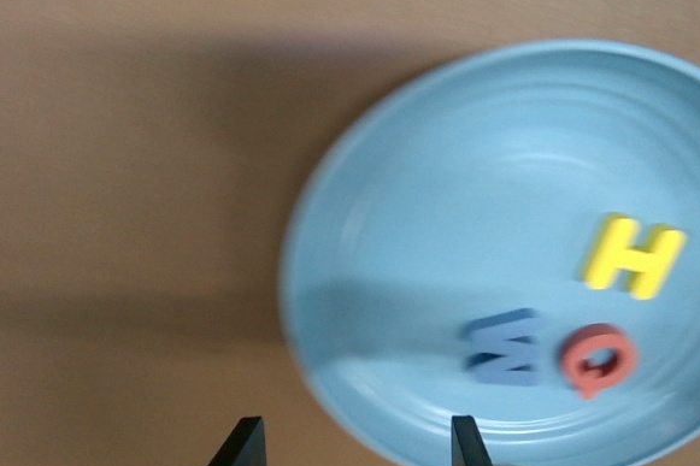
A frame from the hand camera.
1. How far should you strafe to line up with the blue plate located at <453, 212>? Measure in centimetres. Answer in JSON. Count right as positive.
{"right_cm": 3.7}
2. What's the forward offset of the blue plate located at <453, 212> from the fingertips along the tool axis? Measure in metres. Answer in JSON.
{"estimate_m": 0.033}
